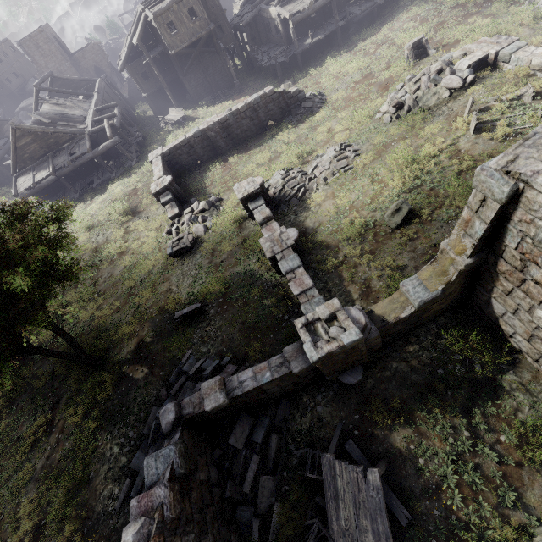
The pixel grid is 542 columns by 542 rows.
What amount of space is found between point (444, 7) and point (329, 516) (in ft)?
108

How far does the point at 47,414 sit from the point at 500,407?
53.5 ft

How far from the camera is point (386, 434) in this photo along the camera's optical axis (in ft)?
23.5

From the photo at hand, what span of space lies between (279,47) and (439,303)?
3293 centimetres

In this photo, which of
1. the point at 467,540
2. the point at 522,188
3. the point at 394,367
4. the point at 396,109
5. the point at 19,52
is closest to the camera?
the point at 522,188

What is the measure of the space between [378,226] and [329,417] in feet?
24.8

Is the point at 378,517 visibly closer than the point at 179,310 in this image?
Yes

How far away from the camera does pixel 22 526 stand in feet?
29.5

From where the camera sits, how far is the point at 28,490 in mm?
9977

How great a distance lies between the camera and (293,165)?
17688 millimetres

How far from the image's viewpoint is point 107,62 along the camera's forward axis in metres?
48.2

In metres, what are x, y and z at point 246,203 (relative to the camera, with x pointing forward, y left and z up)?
(14.55, 1.30, 3.62)

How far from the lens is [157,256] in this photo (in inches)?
650

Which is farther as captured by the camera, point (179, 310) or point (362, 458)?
point (179, 310)

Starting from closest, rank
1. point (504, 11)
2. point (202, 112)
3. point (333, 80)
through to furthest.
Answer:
point (504, 11)
point (333, 80)
point (202, 112)

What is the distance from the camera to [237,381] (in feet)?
25.1

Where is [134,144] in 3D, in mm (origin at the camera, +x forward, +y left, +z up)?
(28062, 14163, 13110)

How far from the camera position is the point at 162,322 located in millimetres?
12766

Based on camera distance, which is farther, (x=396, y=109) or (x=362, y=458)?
(x=396, y=109)

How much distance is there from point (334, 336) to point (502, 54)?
16712 mm

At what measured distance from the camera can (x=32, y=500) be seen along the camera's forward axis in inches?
380

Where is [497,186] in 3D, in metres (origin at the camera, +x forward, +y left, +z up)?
(4.75, -3.97, 1.48)

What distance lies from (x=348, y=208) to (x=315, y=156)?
5690mm
